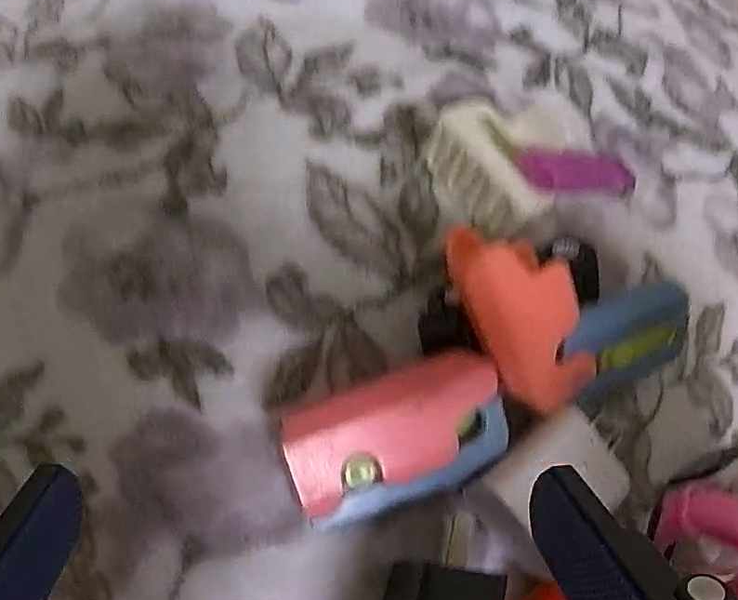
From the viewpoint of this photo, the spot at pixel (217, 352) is 19 centimetres away.
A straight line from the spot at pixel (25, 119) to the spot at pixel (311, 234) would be 14 centimetres long.
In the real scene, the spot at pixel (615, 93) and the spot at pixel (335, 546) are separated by 26 centimetres, point to point.
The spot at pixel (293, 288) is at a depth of 20 centimetres.
